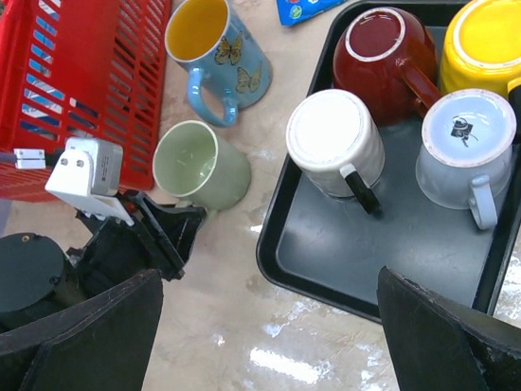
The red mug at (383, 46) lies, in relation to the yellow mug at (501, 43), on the left side of it in the image.
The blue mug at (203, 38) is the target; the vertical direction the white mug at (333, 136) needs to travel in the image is up.
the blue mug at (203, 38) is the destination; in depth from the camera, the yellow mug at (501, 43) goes farther
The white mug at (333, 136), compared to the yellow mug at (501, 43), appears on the left side in the image.
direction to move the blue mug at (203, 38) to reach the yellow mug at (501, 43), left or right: right
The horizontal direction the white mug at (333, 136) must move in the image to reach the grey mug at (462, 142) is right.
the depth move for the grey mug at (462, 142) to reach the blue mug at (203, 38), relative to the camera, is farther
